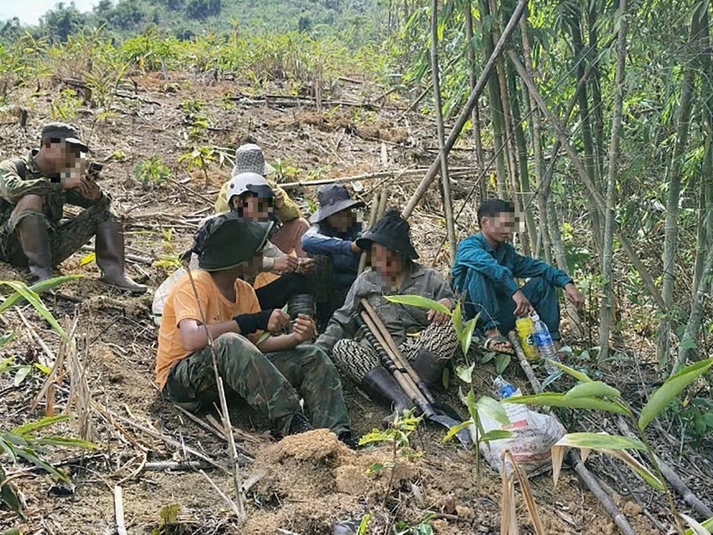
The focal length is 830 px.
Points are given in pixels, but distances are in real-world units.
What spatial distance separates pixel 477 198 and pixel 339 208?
160 centimetres

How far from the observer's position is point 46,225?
423 cm

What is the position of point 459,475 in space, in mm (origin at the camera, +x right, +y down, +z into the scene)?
(374, 757, 3020)

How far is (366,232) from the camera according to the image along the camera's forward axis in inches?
158

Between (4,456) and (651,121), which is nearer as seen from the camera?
(4,456)

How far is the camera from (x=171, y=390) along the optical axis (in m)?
3.36

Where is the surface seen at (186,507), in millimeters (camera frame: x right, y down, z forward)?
(-512, 723, 2498)

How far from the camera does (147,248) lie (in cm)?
528

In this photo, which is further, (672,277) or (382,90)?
(382,90)

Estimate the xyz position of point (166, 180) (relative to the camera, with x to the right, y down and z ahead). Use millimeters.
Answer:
(-1470, -674, 6429)

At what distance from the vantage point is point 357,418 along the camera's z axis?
371cm

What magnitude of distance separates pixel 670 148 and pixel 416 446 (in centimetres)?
216

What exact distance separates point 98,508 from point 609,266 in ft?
8.43

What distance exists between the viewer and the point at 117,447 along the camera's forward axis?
2818mm

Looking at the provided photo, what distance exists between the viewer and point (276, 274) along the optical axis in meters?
4.34

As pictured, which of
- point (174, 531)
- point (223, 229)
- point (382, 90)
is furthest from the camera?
point (382, 90)

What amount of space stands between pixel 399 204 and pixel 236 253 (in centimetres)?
311

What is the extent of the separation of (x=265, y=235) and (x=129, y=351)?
98 cm

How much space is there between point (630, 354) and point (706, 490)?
1212mm

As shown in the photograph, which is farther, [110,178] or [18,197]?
[110,178]

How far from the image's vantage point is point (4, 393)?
303 centimetres

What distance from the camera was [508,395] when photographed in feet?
11.4

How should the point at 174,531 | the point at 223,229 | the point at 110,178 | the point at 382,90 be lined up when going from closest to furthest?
1. the point at 174,531
2. the point at 223,229
3. the point at 110,178
4. the point at 382,90
